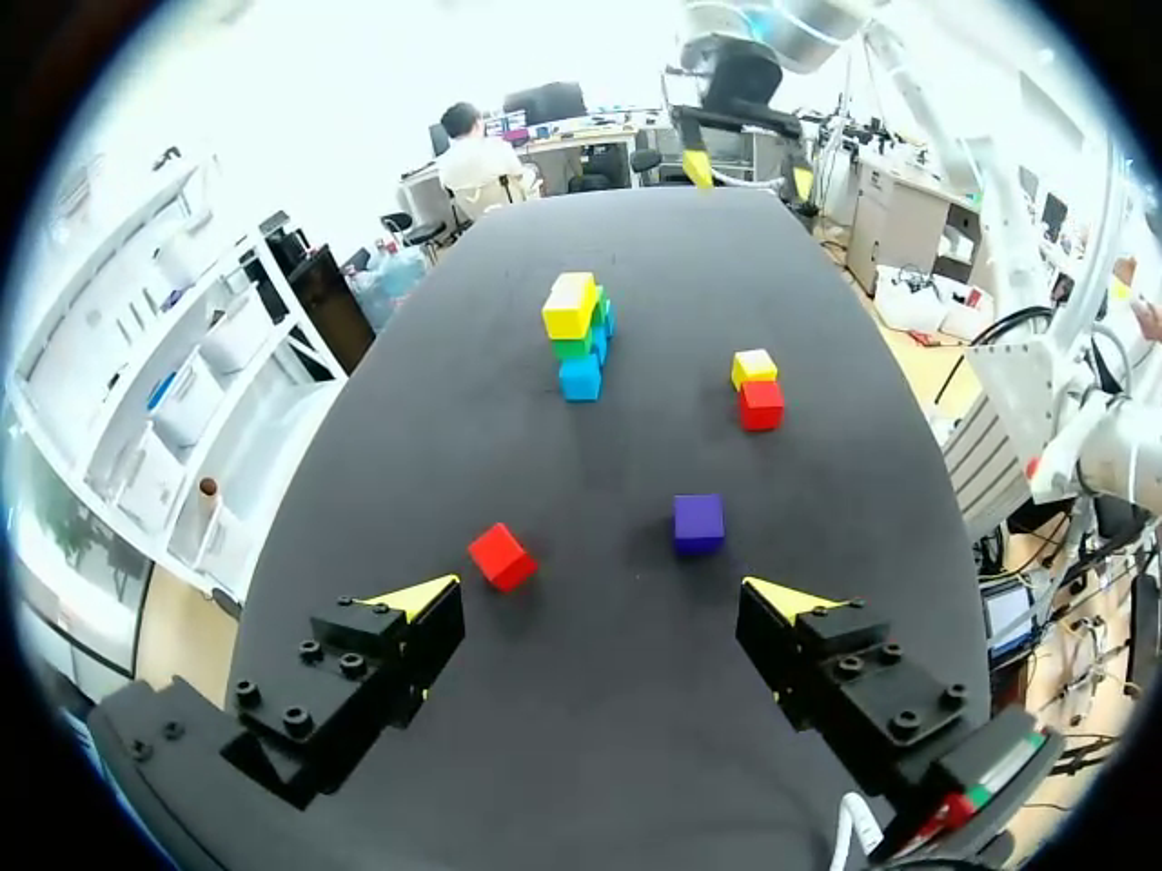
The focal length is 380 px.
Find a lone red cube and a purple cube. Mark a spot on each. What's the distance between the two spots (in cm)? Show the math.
Lone red cube: at (503, 554), depth ≈ 23.6 cm
Purple cube: at (699, 523), depth ≈ 23.1 cm
Difference across the image ≈ 12.7 cm
Depth difference = 23.6 − 23.1 = 0.5 cm
Distance = √(difference across the image² + depth difference²) = √(12.7² + 0.5²) = 12.7 cm
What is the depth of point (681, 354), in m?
0.369
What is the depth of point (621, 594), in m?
0.238
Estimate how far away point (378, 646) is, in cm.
6.2
